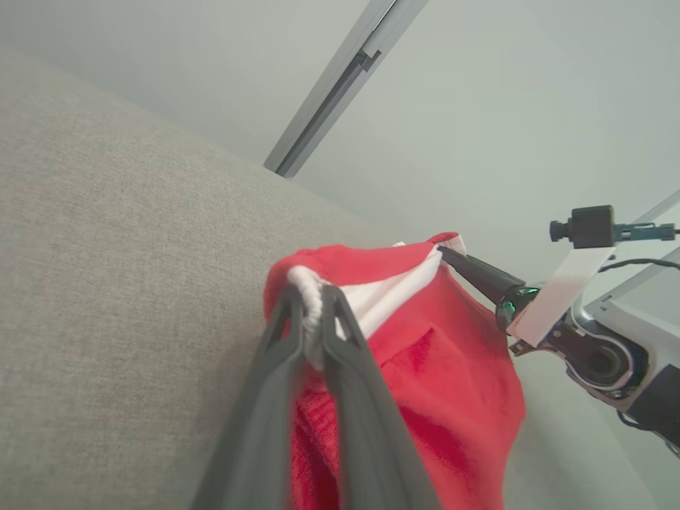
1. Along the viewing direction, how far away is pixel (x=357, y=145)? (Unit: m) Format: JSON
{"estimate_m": 0.667}
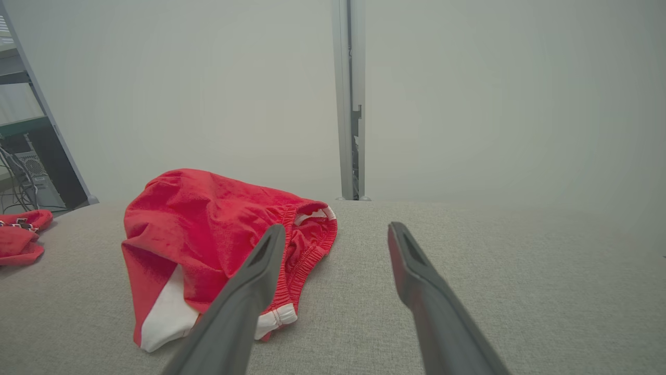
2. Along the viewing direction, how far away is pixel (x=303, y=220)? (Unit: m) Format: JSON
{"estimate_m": 0.329}
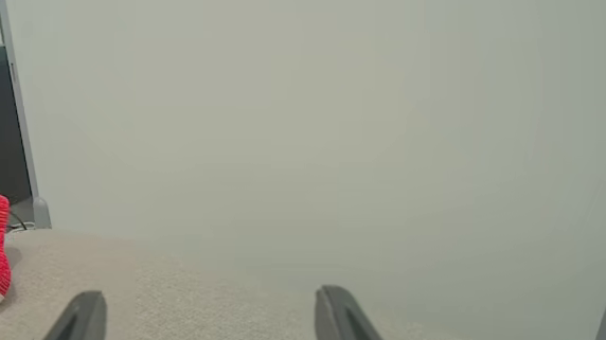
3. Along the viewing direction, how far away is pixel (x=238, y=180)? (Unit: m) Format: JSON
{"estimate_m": 0.750}
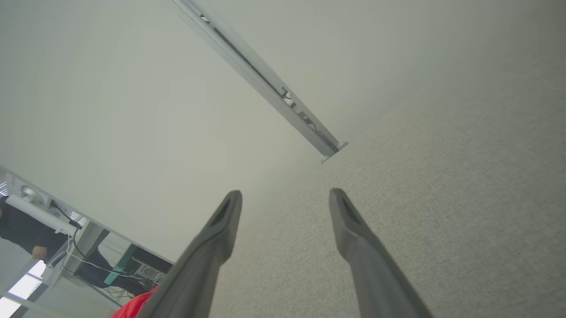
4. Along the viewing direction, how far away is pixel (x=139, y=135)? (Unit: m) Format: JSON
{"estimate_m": 0.748}
